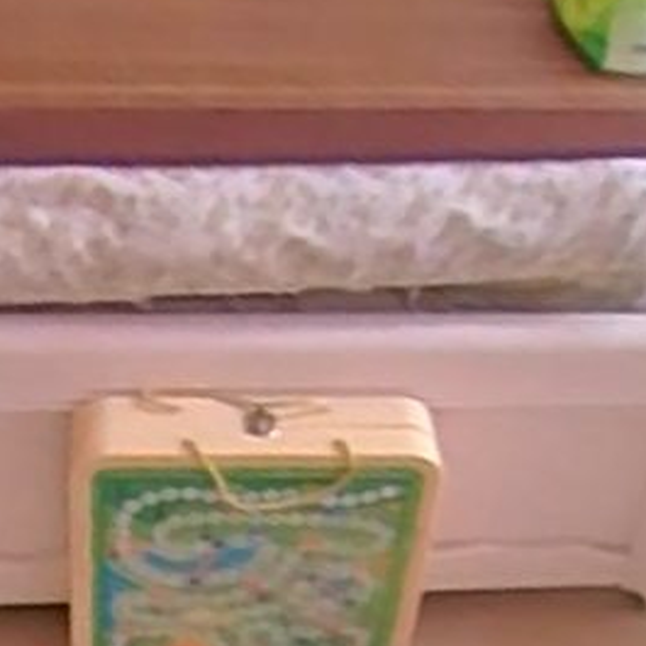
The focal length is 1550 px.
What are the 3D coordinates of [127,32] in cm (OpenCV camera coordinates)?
(-17.1, -25.3, 139.3)

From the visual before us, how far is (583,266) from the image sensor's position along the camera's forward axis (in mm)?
1347

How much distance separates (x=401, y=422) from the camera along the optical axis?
1346 mm

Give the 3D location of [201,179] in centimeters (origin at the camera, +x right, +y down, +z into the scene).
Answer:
(-9.8, -11.5, 127.0)

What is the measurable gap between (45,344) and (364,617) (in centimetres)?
38.2

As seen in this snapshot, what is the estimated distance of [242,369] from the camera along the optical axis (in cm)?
134.1

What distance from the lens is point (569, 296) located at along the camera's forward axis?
1382 millimetres

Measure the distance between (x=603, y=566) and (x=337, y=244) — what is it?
0.487 m

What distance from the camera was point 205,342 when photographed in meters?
1.333

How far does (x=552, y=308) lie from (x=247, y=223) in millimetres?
293

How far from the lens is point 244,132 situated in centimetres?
135.1

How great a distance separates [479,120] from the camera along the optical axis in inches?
55.19

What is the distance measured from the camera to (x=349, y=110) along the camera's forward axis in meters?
1.365

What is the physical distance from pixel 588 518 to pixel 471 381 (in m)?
0.244

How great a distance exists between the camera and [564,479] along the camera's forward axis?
1.453m

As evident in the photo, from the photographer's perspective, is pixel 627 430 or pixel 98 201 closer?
pixel 98 201

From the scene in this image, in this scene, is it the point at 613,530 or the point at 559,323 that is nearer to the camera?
the point at 559,323

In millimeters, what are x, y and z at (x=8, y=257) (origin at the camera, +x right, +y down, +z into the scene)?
(-248, -51, 1242)

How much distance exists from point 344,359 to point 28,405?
0.273 m

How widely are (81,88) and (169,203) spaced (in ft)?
0.451

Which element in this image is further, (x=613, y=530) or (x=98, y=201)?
(x=613, y=530)
